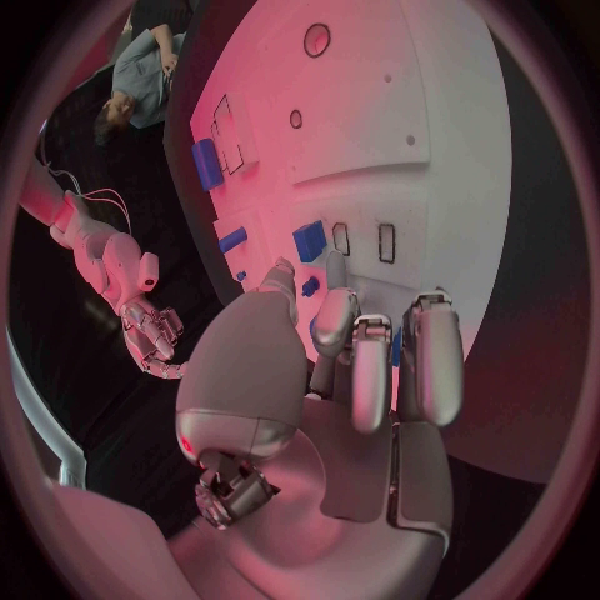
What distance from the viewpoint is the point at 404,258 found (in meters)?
0.102

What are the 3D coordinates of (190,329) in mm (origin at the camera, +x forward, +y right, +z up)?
(897, -683, -147)

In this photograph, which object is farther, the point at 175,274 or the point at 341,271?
the point at 175,274

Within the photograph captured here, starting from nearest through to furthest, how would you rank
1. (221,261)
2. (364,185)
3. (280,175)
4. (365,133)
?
1. (365,133)
2. (364,185)
3. (280,175)
4. (221,261)

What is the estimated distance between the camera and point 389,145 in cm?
7.4

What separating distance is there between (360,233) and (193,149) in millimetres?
233

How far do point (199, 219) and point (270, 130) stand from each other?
32.1cm

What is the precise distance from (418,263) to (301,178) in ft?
0.333

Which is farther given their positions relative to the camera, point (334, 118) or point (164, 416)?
point (164, 416)

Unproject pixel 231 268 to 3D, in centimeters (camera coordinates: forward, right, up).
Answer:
(30.5, -13.5, 4.8)

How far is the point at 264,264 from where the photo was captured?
221 millimetres

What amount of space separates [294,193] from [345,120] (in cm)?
7.3

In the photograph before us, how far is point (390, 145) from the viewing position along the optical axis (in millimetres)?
74

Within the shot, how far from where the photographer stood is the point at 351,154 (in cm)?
9.1

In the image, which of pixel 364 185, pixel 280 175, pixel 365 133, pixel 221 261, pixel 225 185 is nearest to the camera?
pixel 365 133

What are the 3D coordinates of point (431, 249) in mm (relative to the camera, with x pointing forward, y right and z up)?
(90, 85, 26)

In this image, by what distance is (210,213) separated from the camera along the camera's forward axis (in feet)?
0.968

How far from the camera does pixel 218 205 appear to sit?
25.2cm

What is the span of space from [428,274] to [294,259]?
0.447 ft

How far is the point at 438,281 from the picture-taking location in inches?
3.75

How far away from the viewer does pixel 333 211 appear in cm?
12.3

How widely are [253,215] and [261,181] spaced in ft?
0.120
